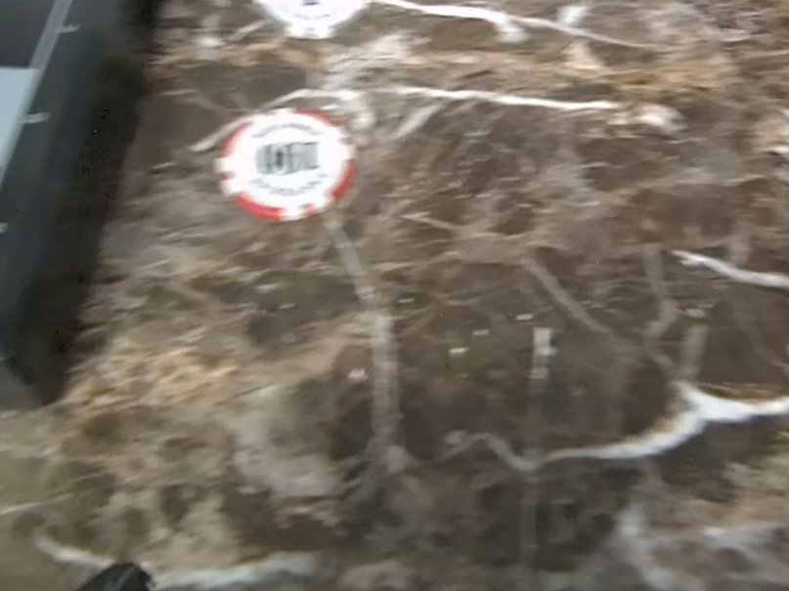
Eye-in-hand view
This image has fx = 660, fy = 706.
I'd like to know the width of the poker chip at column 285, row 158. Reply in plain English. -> Something like 4.0 centimetres.
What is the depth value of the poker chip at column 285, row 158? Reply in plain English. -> The camera is 20.2 centimetres from the poker chip at column 285, row 158.
